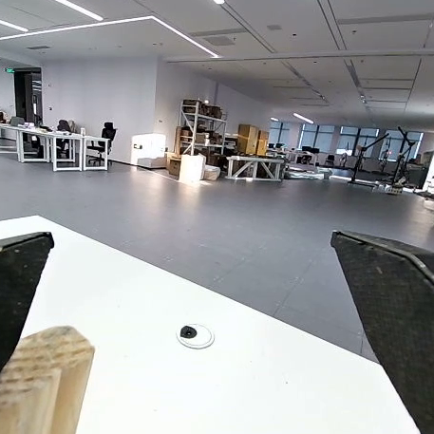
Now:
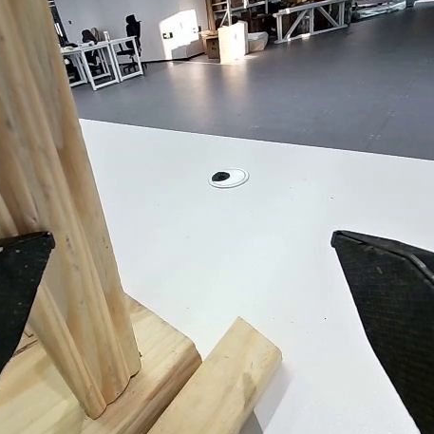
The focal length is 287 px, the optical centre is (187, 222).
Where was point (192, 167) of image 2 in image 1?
[161, 312]
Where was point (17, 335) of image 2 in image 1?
on the gripper
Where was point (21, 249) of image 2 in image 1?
on the gripper
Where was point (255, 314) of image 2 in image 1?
out of view
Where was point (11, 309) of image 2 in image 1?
on the gripper
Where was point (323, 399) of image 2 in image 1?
out of view
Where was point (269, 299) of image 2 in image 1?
out of view
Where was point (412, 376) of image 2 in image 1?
on the gripper
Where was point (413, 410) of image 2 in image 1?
on the gripper
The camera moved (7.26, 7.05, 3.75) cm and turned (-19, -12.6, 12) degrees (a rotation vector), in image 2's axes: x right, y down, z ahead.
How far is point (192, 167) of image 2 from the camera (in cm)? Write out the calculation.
In image 1: (161, 312)
Lens distortion: small
Without the rotation = (161, 312) rotated by (19, 12.6, -12) degrees = (233, 211)
Shift in y = 211 − 167 = 44 px
Pixels from centre = 211 − 222 = -11 px
Depth = (focal length × move down − pixels from centre × move ahead) ÷ shift = (287 × 7.05 − (-11) × 3.75) ÷ 44 = (2023.35 − (-41.25)) ÷ 44 = 2064.6 ÷ 44 = 46.9 cm
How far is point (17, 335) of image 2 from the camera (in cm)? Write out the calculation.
In image 1: it moves with the camera, so can't triangulate
Estimated depth ≈ 7.8 cm
